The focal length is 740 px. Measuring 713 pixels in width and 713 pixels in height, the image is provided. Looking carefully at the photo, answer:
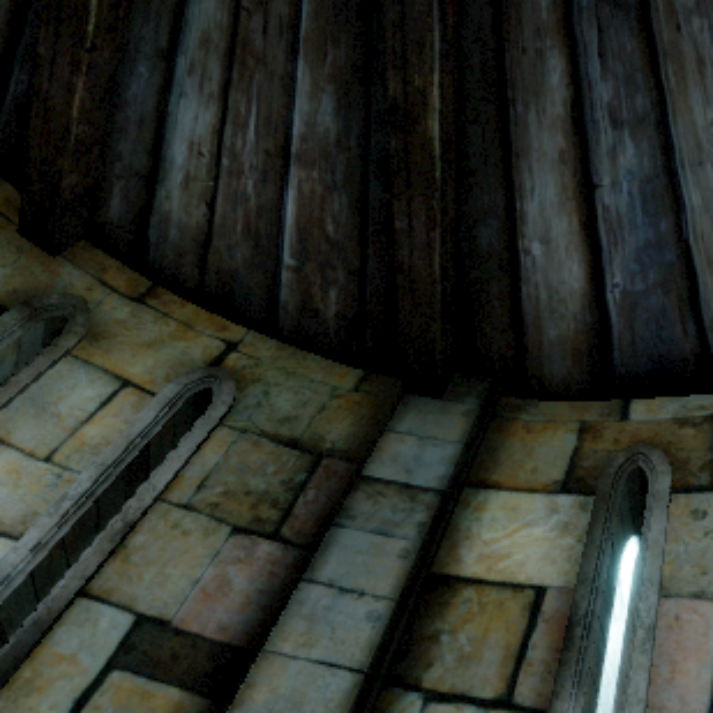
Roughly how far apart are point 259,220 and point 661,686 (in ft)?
10.7

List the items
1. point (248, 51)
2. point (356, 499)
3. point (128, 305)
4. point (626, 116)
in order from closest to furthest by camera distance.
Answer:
point (626, 116), point (356, 499), point (248, 51), point (128, 305)

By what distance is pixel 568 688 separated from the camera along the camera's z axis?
2.61 meters

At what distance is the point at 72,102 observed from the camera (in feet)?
13.8

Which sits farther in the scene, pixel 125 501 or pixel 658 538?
pixel 125 501

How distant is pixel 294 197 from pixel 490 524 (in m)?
2.07

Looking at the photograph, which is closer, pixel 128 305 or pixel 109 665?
pixel 109 665

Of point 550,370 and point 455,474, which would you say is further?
point 550,370

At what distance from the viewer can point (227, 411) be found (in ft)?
14.3

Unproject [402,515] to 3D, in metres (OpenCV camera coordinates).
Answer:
(0.23, 0.79, 3.55)

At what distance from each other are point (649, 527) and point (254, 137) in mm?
2823

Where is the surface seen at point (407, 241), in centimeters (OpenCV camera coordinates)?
(28, -54, 385)

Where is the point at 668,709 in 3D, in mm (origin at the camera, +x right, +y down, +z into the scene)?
(1145, 1297, 2412)

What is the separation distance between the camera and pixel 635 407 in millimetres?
4050

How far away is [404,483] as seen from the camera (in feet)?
12.3

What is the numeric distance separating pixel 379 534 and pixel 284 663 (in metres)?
0.79

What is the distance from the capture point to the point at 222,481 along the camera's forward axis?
156 inches

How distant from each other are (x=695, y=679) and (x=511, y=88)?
8.79 ft

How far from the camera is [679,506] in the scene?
129 inches

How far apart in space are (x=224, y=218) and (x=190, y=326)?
729 mm

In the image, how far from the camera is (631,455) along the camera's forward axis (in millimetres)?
3661

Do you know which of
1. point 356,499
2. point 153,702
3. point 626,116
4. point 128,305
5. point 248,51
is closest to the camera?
point 153,702

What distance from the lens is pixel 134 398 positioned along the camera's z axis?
14.2 feet
